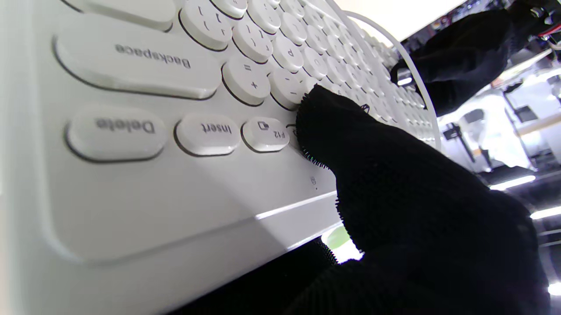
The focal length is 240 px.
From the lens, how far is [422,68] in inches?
8.31

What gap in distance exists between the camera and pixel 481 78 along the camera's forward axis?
21.7cm

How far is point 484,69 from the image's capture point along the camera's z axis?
0.690 ft

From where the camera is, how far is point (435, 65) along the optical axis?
8.11 inches

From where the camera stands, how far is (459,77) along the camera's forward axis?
0.210m
